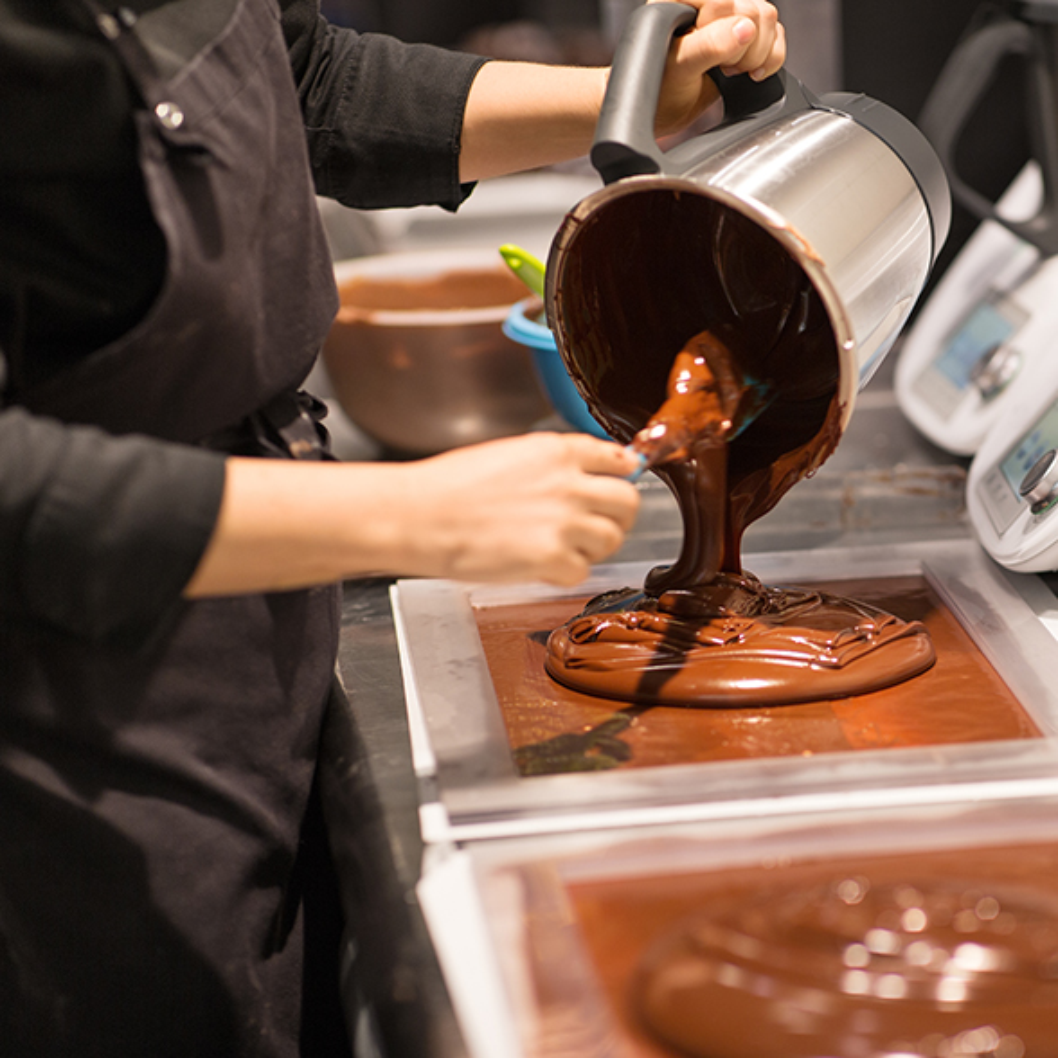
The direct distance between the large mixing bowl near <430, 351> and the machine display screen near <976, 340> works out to 36 centimeters.
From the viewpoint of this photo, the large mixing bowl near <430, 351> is 121 centimeters away.
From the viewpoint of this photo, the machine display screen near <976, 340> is 126 centimeters away.
